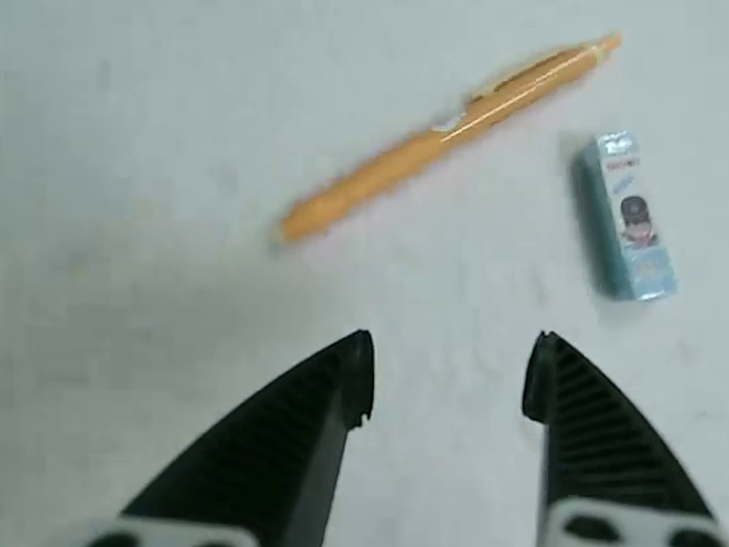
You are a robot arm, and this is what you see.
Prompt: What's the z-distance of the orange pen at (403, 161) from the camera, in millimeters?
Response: 224 mm or so.

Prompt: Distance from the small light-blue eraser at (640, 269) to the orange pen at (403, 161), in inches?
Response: Around 3.7 in, point to point.

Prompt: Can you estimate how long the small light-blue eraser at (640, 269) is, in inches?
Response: I'd say 2.4 in.

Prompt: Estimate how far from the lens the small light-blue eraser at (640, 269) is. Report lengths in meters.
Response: It's 0.215 m away.

